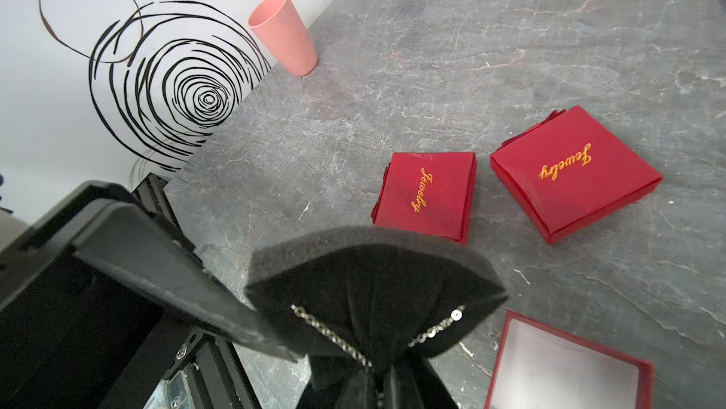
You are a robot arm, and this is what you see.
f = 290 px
**I'd like to know the width of the pink cup. No need to be exact.**
71mm

**From the camera, how far is the pink cup? No need to be exact.**
449mm

